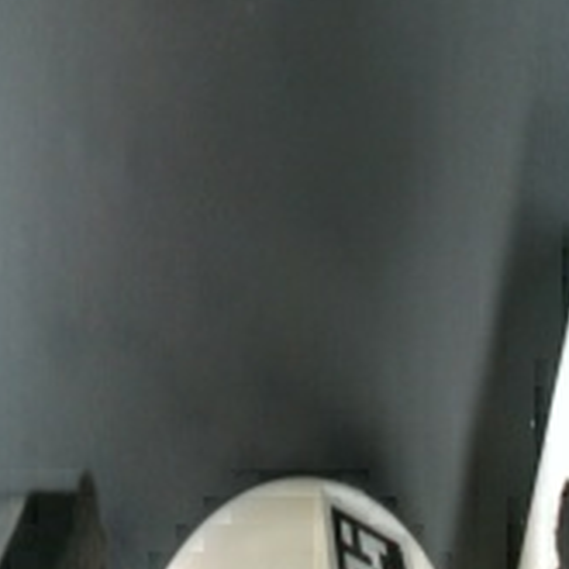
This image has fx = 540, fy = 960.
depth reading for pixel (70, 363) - 5.4 inches.
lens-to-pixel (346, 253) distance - 5.3 inches.
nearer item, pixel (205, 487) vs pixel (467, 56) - Pixel (467, 56).
